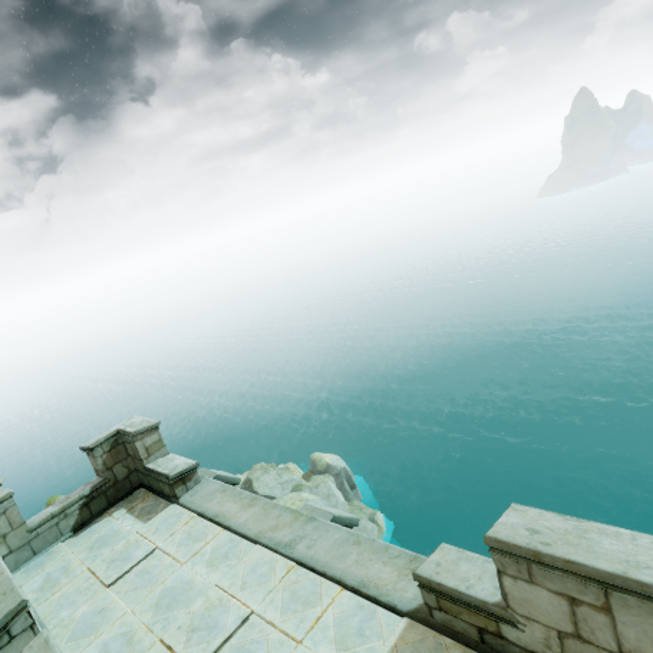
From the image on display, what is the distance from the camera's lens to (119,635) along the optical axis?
19.8 feet

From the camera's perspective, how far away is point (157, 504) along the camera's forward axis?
29.4ft

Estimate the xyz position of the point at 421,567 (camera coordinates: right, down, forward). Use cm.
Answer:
(98, 258, 512)

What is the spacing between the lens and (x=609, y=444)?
53951 mm

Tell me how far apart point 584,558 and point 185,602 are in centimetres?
510

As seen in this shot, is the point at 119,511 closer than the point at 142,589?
No

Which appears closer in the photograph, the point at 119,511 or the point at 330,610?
the point at 330,610

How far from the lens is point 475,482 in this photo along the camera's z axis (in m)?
49.3

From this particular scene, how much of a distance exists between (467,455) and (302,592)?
50.2 m

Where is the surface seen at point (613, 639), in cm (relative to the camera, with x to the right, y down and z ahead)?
(214, 237, 378)

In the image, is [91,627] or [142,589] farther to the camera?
[142,589]

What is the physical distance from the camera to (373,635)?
205 inches

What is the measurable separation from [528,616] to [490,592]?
17.7 inches

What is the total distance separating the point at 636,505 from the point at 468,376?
32.7m

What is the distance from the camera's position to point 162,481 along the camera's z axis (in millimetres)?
8908

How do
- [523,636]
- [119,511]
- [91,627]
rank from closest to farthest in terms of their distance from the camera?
[523,636] → [91,627] → [119,511]

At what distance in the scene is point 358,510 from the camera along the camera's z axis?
37.1 meters

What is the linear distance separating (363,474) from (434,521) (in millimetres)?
8459

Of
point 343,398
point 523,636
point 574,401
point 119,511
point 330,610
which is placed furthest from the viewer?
point 343,398

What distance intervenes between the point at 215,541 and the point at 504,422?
173 ft

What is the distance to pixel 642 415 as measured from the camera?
2192 inches

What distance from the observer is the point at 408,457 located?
5456 centimetres

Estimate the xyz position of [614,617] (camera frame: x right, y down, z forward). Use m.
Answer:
(2.11, 2.16, 3.70)
